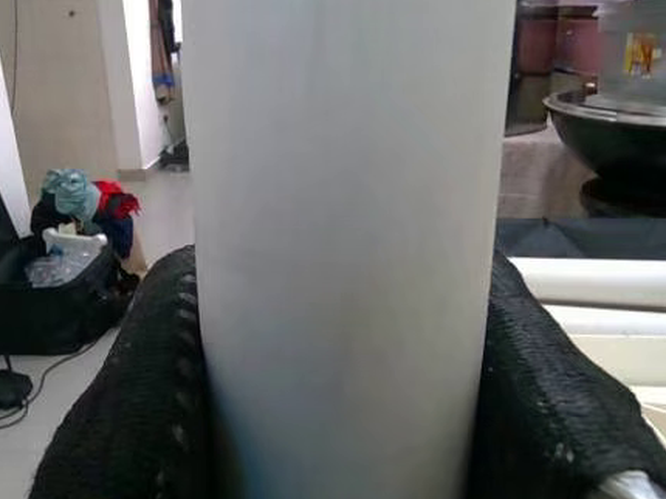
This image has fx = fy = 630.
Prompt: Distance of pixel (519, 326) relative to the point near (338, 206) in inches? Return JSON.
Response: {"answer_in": 1.1}

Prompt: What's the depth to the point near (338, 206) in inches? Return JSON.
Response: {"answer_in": 2.2}

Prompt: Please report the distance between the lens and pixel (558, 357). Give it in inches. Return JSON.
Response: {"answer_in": 2.6}

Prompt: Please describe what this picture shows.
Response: A large, smooth, pale upright object fills the middle of the view between two black textured gripper fingers, with a cluttered room behind it.

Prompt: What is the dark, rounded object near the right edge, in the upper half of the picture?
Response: A black wok-like pan or bowl

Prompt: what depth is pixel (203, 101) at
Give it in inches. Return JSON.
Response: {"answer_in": 2.4}

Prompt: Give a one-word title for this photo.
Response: Gripping

